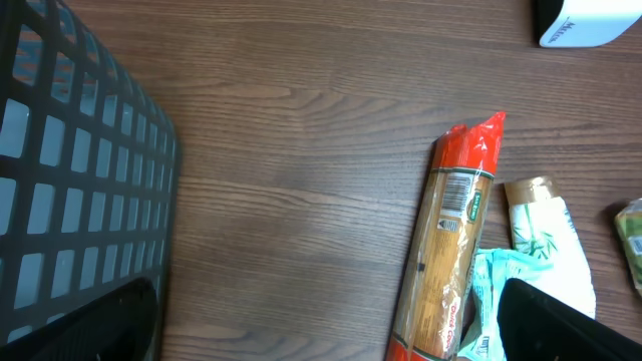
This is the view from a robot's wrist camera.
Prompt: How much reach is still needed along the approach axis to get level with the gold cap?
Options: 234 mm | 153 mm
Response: 234 mm

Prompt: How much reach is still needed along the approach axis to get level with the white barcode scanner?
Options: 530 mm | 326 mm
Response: 326 mm

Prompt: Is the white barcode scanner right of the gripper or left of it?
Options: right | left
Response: right

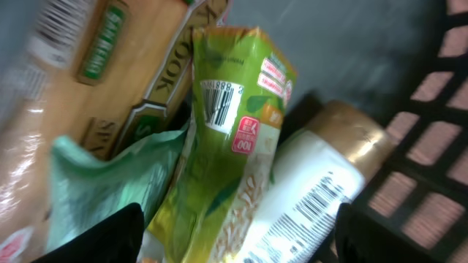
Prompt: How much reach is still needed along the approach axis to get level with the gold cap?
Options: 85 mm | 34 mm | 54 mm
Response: 54 mm

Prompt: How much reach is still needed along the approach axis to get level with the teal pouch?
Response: 8 mm

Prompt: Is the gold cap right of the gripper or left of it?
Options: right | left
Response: right

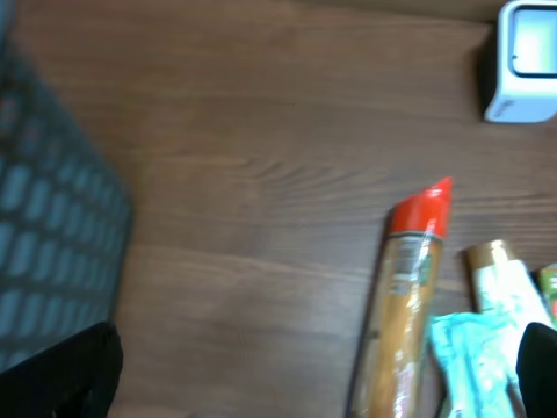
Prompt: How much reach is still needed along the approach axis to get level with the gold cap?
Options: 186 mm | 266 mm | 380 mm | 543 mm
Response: 266 mm

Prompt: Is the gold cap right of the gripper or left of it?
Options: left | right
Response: right

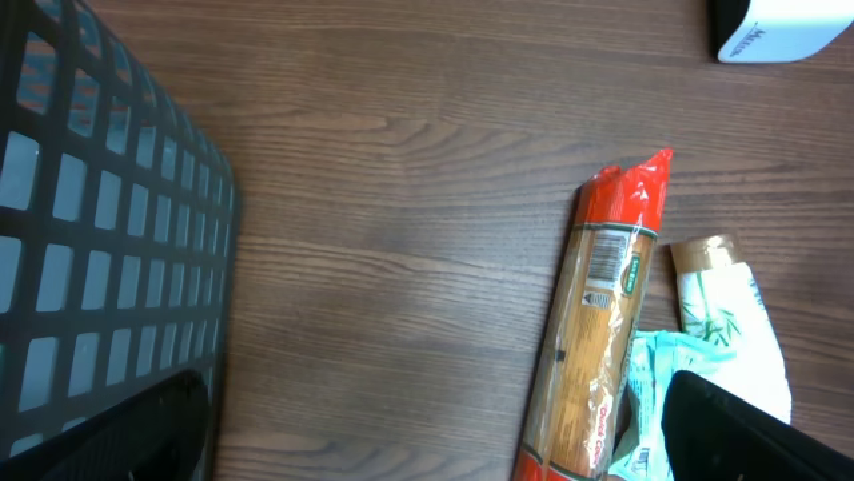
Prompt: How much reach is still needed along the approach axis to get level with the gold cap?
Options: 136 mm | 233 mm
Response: 233 mm

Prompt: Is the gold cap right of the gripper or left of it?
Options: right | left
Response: right

